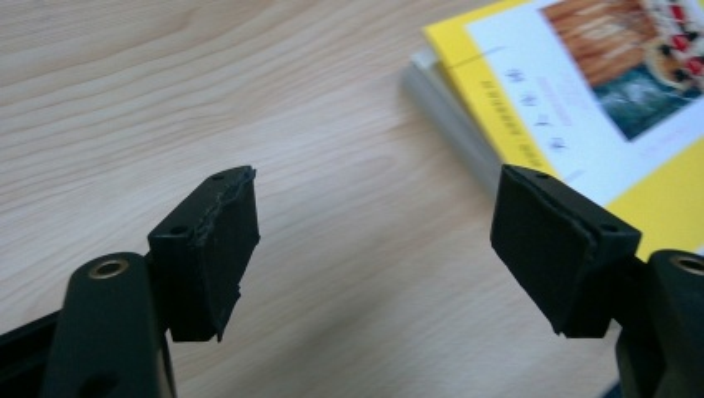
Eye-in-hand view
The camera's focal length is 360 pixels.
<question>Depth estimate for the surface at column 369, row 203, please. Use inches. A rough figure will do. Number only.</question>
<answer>6</answer>
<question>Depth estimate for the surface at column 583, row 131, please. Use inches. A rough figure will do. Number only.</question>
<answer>7</answer>
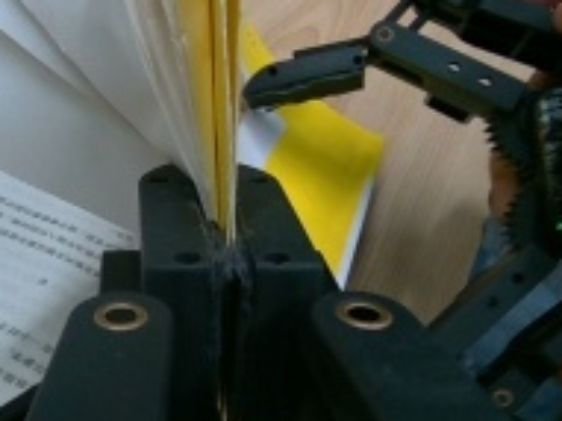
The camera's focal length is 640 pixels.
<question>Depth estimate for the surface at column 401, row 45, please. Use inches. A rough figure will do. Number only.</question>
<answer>8</answer>
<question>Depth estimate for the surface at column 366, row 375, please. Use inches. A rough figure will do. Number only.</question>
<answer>3</answer>
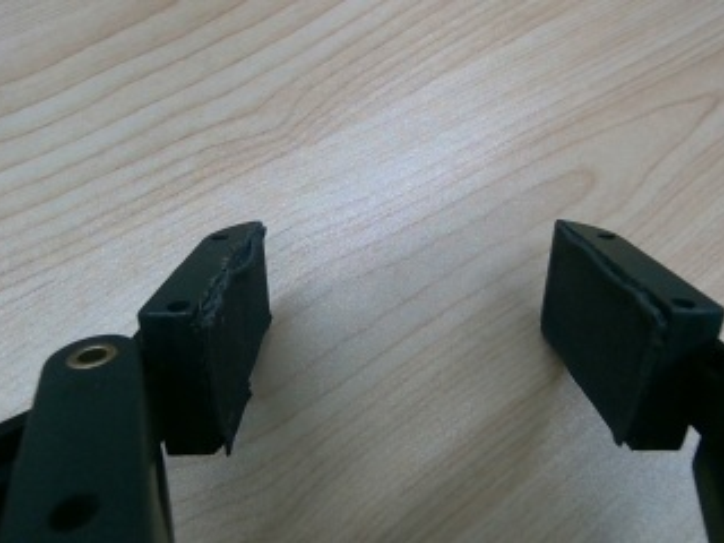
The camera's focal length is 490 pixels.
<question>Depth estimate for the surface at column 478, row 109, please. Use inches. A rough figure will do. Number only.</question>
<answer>5</answer>
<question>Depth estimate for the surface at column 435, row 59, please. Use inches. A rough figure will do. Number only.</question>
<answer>6</answer>
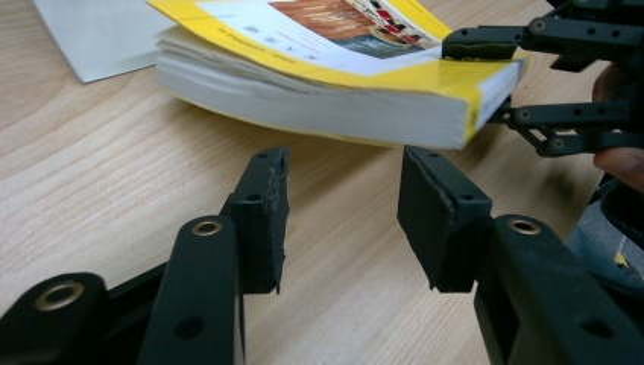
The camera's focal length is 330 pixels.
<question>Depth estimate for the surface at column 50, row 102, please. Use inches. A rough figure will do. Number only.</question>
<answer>6</answer>
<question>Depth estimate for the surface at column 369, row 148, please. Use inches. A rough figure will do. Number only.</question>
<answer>8</answer>
